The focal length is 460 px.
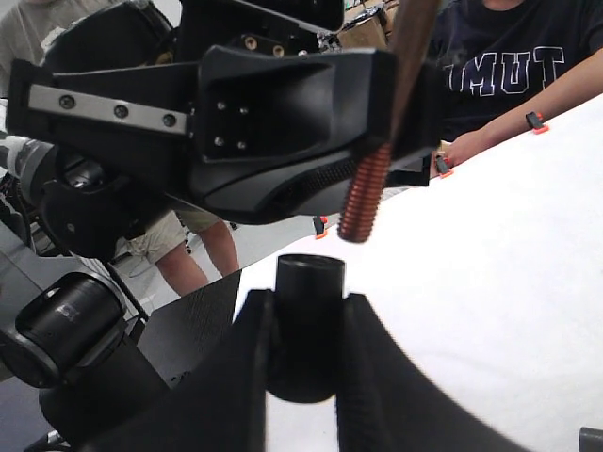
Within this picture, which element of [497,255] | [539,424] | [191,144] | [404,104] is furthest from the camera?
[497,255]

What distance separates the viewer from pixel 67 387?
0.410 m

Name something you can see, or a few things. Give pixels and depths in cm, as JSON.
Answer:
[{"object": "black sleeve", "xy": [310, 281], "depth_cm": 10.7}]

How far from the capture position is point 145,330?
27.58 inches

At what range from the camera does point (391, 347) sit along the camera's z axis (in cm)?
8.8

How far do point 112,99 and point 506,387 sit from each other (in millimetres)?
300

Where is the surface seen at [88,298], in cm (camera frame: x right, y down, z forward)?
(-19.9, 8.5, 43.0)

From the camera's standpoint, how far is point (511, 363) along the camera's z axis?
12.75 inches

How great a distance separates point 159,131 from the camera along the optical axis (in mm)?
134

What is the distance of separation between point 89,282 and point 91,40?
1.023 feet

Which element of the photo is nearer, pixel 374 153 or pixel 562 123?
pixel 374 153

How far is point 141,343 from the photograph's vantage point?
0.669m

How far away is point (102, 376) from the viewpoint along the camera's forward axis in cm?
42.4

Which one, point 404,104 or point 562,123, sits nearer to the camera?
point 404,104

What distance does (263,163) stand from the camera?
4.88 inches

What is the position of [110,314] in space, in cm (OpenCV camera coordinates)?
(-18.3, 10.3, 44.2)

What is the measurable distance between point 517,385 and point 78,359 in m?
0.354

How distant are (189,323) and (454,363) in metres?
0.400
